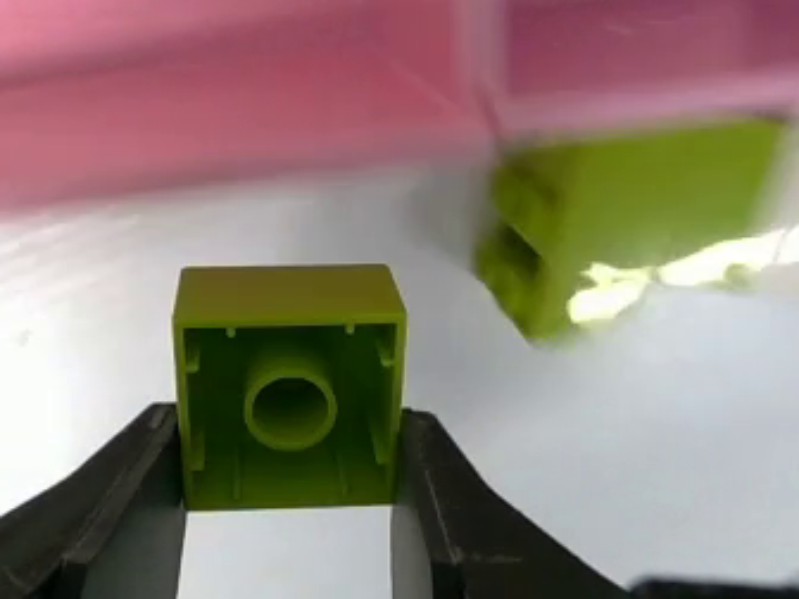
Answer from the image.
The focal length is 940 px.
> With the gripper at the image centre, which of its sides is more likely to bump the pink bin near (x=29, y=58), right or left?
left
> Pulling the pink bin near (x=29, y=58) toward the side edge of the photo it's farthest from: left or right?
right
